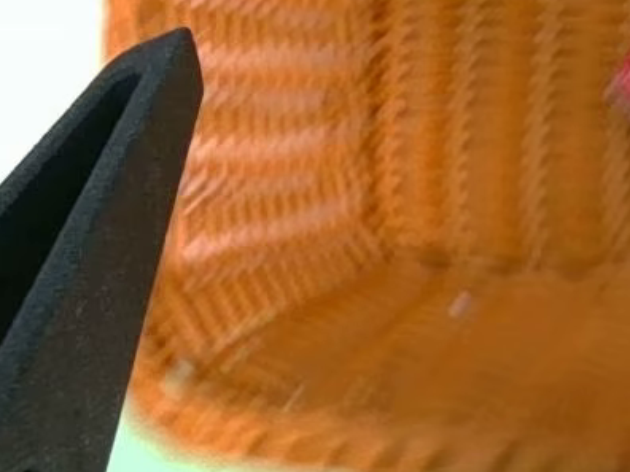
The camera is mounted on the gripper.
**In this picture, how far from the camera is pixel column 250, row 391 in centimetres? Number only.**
25.3

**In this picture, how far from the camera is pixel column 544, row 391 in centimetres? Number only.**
23.1

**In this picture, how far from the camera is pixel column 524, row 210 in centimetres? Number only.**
28.8

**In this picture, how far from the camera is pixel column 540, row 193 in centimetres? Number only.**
28.6

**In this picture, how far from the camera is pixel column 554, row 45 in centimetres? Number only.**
28.5

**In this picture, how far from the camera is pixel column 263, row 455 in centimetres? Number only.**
24.1

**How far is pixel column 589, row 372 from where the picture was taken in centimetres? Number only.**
23.5

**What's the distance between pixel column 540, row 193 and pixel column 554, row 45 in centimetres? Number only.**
4.3

